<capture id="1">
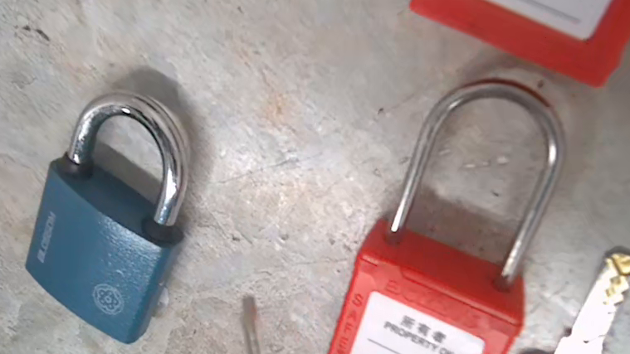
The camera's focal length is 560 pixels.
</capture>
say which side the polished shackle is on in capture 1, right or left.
right
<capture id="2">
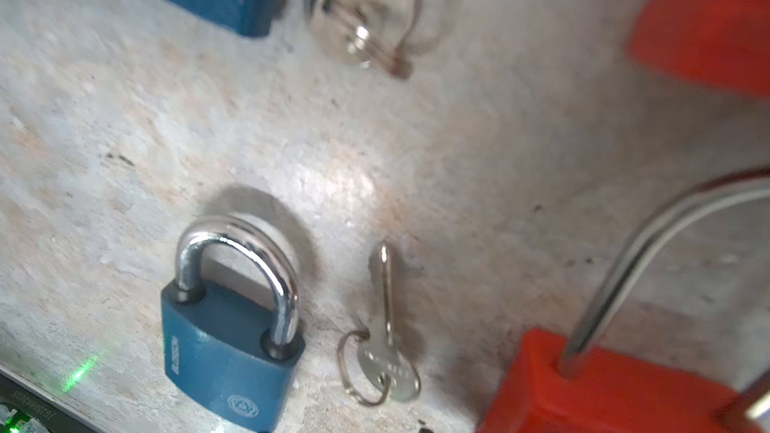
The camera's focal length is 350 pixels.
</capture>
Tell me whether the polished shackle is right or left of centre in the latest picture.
left
